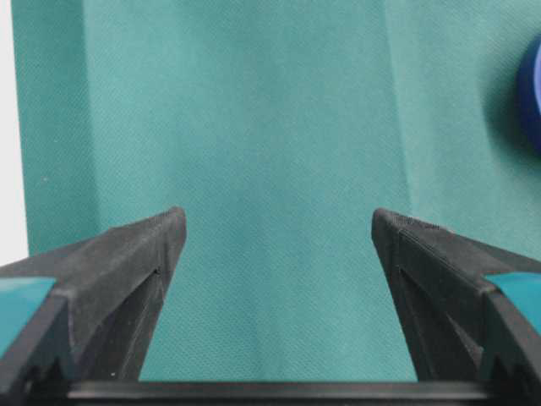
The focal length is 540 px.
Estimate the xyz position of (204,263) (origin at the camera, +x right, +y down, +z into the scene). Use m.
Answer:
(-0.023, 0.025, 0.212)

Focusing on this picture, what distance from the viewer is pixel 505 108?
0.21 metres

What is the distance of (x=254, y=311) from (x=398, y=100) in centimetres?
10.2

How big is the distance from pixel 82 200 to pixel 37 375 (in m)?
0.14

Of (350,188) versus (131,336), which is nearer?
(131,336)

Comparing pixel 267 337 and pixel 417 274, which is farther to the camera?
pixel 267 337

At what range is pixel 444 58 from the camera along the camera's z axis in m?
0.22

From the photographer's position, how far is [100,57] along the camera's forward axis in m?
0.22

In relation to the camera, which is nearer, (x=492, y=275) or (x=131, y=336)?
(x=492, y=275)

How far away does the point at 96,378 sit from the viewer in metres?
0.12

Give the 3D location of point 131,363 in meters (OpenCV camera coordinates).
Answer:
(-0.031, 0.039, 0.128)

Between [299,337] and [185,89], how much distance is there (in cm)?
10.9

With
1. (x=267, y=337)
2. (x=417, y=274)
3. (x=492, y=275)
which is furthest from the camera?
(x=267, y=337)

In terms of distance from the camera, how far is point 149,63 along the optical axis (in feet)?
0.72

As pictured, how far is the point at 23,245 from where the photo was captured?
21.1 cm

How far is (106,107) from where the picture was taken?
21.9cm

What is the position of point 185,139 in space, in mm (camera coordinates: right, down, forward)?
(-31, -24, 217)

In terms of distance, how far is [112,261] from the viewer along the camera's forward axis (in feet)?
0.37

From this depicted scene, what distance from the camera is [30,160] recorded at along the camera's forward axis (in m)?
0.22

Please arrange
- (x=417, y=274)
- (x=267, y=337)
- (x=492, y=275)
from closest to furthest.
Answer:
1. (x=492, y=275)
2. (x=417, y=274)
3. (x=267, y=337)

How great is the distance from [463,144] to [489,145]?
1.0cm

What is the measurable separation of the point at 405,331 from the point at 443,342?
1.3 cm

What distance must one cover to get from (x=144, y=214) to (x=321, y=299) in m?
0.08
